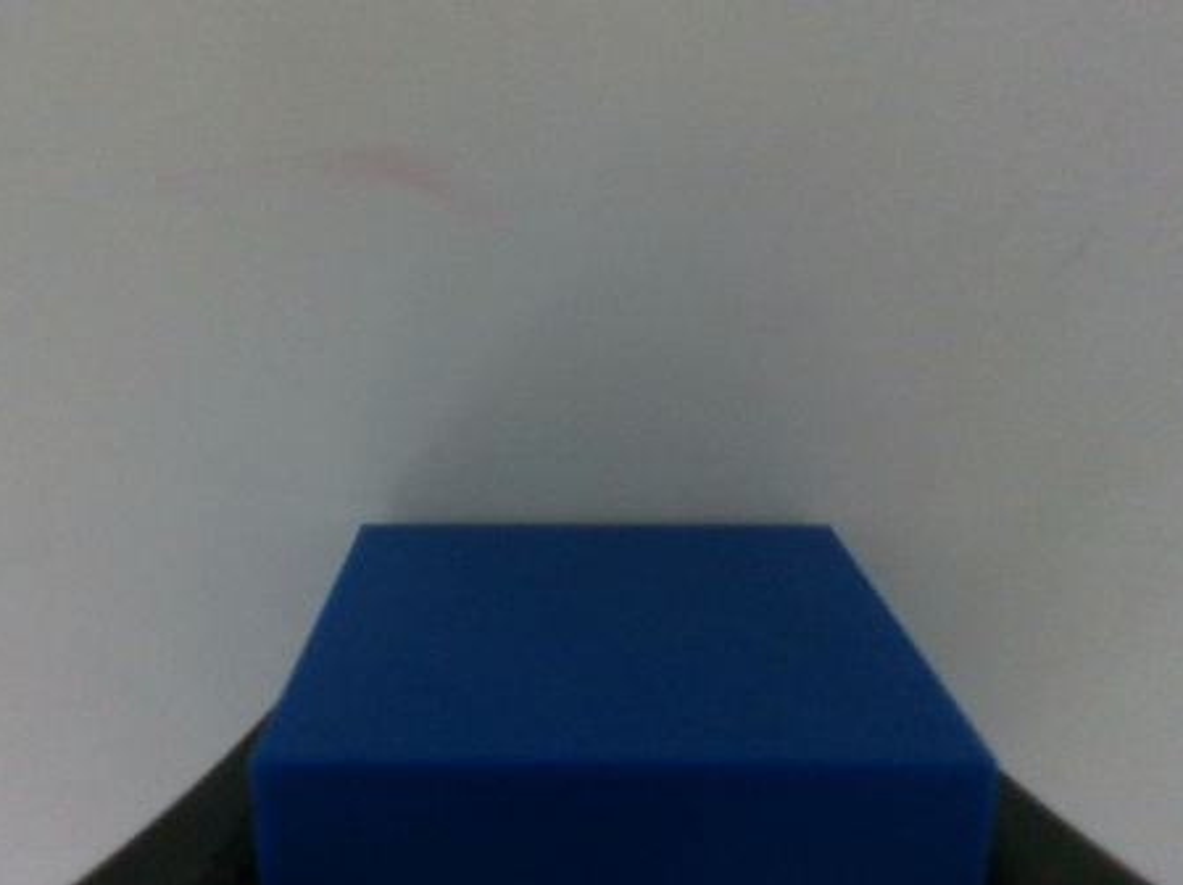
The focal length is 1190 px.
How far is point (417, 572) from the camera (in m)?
0.12
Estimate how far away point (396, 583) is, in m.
0.11
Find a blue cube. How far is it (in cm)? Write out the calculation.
Location: (628, 725)
Edge pixels: (262, 737), (978, 737)
Apparent span = 978 - 262 = 716 px
Real span ≈ 5.2 cm
Depth = focal length × real span / apparent span = 1190 × 5.2 / 716 = 8.6 cm
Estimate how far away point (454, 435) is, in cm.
12.3
